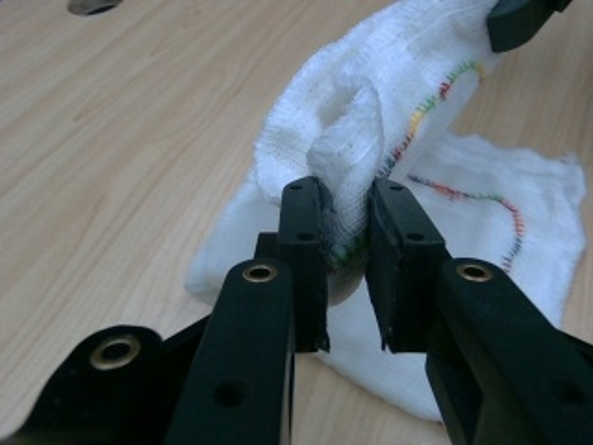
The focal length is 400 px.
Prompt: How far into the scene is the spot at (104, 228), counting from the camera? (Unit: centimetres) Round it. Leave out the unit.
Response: 21

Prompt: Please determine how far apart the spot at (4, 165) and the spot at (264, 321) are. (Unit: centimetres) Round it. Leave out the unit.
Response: 26

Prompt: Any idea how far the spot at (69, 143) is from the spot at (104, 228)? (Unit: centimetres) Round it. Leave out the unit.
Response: 8

